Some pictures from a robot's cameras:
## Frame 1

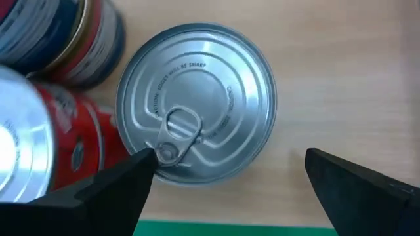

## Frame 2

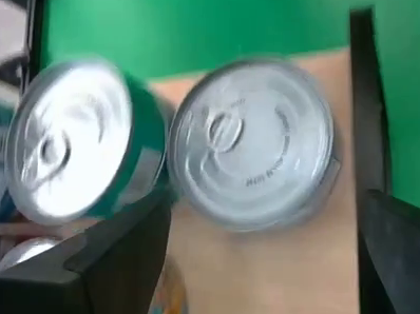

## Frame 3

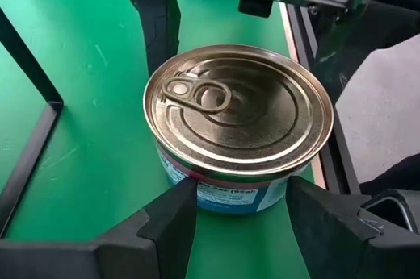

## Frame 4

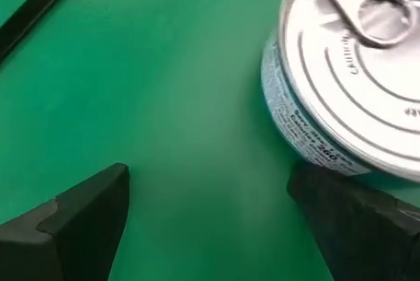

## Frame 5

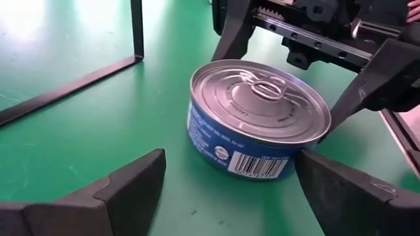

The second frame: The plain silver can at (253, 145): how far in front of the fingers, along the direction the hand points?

5.0 centimetres.

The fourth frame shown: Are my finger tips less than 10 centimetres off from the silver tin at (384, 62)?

Yes.

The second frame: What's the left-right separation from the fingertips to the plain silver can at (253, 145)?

0.2 centimetres to the left.

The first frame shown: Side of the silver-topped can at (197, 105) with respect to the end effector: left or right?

Left.

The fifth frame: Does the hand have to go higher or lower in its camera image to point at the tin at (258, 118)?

Up.

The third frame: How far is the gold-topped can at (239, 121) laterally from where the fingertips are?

0.2 centimetres to the left.

